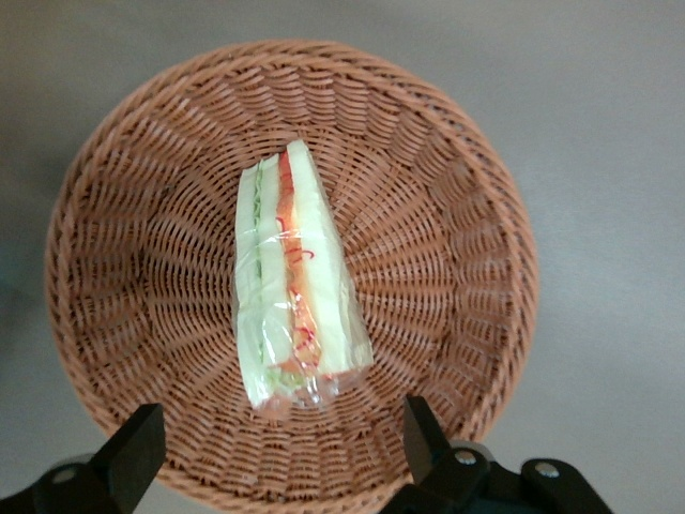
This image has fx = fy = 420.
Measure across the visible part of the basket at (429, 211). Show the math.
Real size ≈ 29.1 cm
Edge pixels: (46, 276), (536, 276)
Size in the image = 536 − 46 = 490 px
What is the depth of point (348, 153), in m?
0.273
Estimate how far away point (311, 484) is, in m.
0.277
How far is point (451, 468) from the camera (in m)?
0.103
